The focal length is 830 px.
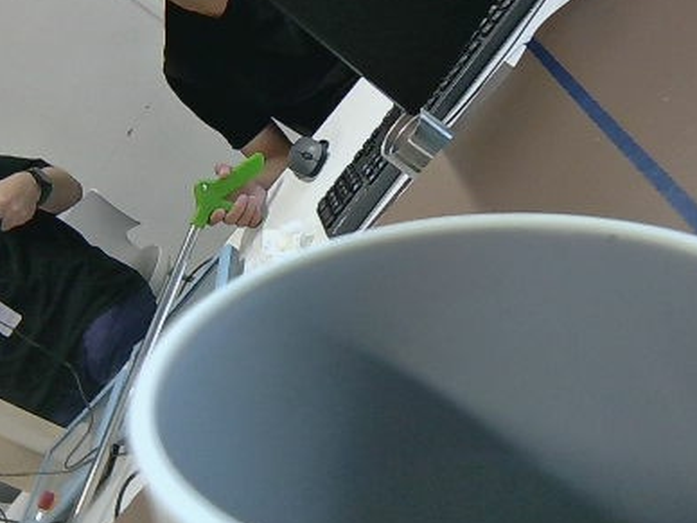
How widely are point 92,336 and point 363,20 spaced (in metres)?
1.327

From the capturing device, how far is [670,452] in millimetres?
152

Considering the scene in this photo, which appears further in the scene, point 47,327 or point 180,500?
point 47,327

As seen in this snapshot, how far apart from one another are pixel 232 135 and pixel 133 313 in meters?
0.484

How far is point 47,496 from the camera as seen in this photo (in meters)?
1.366

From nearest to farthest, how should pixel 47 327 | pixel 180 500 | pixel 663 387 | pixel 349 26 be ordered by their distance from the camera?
pixel 180 500, pixel 663 387, pixel 349 26, pixel 47 327

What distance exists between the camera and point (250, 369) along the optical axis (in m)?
0.135

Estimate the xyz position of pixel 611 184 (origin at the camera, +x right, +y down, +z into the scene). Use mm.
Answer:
(156, -46, 480)

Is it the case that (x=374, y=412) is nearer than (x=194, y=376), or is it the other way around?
(x=194, y=376)

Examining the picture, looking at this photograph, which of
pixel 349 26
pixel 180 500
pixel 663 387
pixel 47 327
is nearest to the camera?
pixel 180 500

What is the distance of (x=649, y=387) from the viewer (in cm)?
15.3

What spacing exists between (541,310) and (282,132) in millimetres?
1495

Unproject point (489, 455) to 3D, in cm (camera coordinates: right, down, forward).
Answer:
(2.9, 3.9, 16.8)

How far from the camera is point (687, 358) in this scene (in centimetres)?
14.6

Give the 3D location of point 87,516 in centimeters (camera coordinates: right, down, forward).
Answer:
(-38.0, 37.4, 126.9)

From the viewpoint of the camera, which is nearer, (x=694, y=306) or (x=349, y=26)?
(x=694, y=306)

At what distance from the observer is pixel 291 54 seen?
1.544m

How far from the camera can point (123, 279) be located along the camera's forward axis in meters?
1.932

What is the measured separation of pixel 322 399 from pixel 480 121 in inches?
21.91

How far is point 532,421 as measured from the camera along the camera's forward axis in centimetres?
16.5

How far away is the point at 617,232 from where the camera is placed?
149 mm

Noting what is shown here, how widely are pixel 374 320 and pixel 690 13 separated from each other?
0.448 meters

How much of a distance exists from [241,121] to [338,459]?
4.986ft
